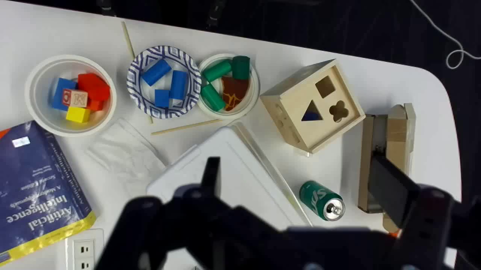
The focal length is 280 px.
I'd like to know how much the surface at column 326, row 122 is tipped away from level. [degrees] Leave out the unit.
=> 5
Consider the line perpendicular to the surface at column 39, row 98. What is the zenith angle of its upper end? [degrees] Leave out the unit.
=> 70
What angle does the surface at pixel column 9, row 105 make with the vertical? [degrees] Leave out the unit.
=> 90
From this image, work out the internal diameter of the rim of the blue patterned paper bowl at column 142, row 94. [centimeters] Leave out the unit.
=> 13.8
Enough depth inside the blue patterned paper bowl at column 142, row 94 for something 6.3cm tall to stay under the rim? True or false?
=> false
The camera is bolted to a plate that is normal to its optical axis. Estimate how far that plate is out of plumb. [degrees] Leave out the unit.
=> 76
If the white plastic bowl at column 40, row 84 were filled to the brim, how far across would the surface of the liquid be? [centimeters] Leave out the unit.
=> 14.0
